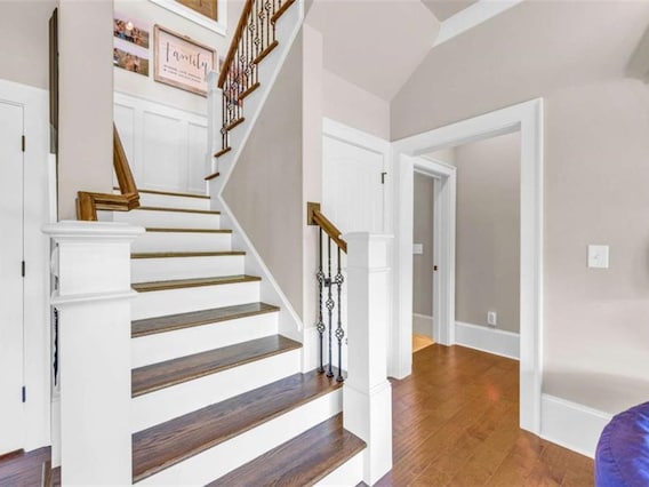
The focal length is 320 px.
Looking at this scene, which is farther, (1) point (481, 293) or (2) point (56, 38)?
(1) point (481, 293)

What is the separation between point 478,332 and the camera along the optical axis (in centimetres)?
371

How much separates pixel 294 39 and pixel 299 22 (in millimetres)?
99

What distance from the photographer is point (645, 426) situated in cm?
105

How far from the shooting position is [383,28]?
233 centimetres

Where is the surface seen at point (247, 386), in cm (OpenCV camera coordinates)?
(-42, 78, 172)

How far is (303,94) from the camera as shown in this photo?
1.95 meters

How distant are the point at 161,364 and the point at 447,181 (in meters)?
3.43

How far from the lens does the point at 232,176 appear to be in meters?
2.71

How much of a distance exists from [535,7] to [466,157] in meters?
1.80

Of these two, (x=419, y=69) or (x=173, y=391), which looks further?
(x=419, y=69)

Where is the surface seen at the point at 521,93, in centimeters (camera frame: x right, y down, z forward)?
(132, -101, 220)

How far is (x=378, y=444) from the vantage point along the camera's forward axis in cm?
166

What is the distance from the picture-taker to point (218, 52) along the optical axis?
387 cm

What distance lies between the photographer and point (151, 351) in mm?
1621

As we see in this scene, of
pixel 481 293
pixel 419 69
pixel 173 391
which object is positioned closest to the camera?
pixel 173 391

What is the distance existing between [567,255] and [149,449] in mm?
2461

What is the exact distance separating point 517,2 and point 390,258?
2.01 m

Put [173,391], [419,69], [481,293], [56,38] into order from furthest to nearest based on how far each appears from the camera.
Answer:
[481,293]
[419,69]
[56,38]
[173,391]

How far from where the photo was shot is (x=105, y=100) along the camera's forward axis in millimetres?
1461

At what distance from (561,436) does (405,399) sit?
0.97 meters

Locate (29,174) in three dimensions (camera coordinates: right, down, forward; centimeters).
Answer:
(-188, -44, 195)

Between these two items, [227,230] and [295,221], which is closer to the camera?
[295,221]
